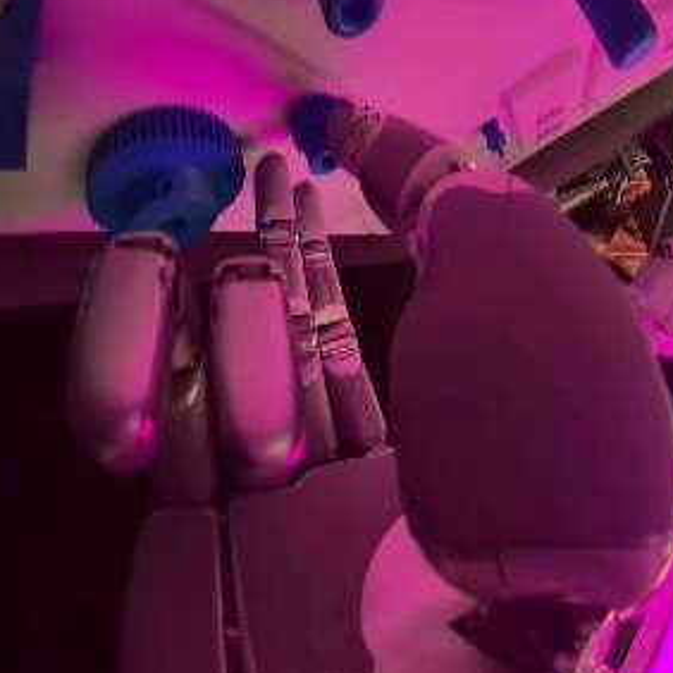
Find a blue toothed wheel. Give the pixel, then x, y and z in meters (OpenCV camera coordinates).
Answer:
[163, 165], at (-0.058, -0.041, 0.092)

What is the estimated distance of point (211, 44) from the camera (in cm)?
6.6

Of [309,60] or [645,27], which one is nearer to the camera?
[645,27]

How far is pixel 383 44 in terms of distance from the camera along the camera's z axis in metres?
0.083

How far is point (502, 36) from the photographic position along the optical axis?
0.303 ft

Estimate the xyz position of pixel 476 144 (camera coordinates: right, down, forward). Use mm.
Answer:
(98, -108, 196)

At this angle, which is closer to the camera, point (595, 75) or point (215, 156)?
point (215, 156)

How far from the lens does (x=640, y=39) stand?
0.040 m

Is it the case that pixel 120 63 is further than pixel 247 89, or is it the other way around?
pixel 247 89

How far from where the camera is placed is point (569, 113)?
0.177 m

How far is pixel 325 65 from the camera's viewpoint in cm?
8.5

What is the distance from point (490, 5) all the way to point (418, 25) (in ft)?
0.090

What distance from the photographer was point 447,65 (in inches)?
4.09

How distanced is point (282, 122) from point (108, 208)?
0.230 ft

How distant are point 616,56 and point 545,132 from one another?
18.8 centimetres

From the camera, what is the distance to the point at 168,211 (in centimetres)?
10.1

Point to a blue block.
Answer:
(3, 75)

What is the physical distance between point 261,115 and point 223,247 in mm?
122

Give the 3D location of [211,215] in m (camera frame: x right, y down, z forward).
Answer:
(-0.048, -0.034, 0.114)
